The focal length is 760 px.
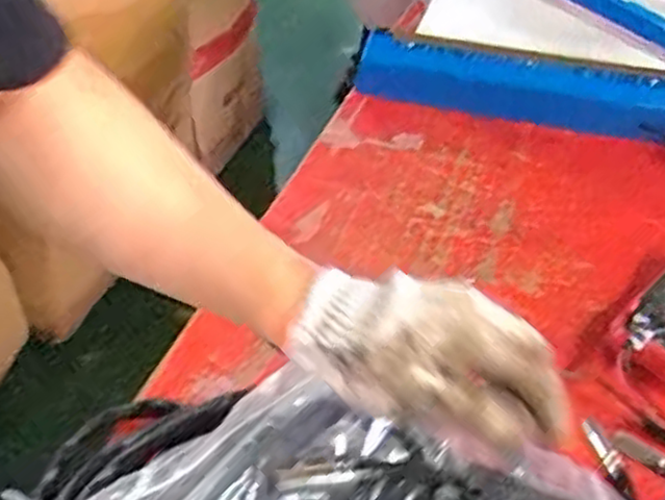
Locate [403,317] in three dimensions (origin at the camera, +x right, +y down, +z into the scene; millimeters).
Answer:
(37, 35, 398)

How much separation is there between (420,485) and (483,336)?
157 mm

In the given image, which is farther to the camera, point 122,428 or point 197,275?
point 122,428

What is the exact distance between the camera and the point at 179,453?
52.6 cm

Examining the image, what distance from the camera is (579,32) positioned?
0.973 metres

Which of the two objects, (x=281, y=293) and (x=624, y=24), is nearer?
(x=281, y=293)

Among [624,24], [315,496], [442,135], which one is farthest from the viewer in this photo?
[442,135]

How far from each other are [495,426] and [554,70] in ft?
2.429

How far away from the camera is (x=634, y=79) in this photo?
0.969 metres

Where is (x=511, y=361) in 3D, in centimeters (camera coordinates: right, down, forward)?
(9.4, 5.8, 39.3)

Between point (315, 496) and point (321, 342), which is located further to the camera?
point (315, 496)

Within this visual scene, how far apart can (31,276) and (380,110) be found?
90.2cm

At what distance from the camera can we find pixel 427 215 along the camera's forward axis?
93.0 centimetres

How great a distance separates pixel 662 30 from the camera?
923 millimetres

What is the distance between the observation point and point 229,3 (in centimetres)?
196.3

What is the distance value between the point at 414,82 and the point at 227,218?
766 millimetres

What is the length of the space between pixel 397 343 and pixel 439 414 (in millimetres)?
43

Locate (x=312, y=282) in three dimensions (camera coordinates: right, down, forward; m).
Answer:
(-0.011, 0.018, 0.420)

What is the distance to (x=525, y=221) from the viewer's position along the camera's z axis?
91.1 cm

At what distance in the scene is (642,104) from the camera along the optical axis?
963mm

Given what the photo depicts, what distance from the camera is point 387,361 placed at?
1.286 ft

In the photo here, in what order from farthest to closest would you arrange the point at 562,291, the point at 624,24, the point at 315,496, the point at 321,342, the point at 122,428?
the point at 624,24
the point at 562,291
the point at 122,428
the point at 315,496
the point at 321,342

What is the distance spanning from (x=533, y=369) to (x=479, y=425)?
4.0cm
